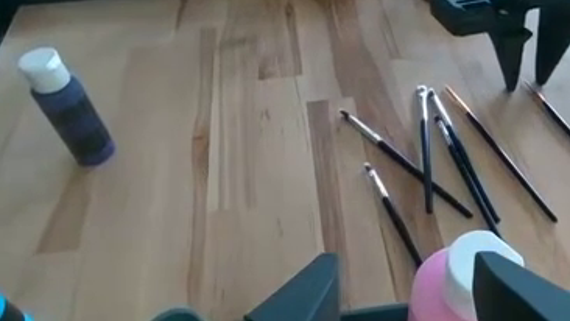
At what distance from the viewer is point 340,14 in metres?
0.561

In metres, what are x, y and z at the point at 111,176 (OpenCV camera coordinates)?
(-0.141, 0.014, 0.447)

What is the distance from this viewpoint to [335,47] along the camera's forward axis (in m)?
0.525

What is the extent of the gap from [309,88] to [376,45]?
0.297 ft

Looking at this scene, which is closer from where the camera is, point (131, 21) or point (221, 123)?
point (221, 123)

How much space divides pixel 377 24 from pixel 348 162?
198 mm

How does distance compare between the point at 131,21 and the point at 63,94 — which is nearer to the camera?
the point at 63,94

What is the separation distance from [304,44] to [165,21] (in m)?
0.163

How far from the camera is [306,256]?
1.208 feet

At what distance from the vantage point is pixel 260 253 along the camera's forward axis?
0.376m

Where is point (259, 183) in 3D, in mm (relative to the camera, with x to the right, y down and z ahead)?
(-19, 19, 420)

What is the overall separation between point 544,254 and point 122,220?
12.63 inches

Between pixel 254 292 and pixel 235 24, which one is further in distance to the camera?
pixel 235 24

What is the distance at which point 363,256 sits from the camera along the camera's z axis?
1.182ft

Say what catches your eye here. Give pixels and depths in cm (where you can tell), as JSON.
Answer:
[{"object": "purple bottle", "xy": [70, 106], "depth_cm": 41.5}, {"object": "bottles", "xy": [460, 299]}]

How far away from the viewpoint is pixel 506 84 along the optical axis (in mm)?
442

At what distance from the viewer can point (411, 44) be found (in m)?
0.514

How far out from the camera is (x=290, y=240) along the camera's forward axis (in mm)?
379
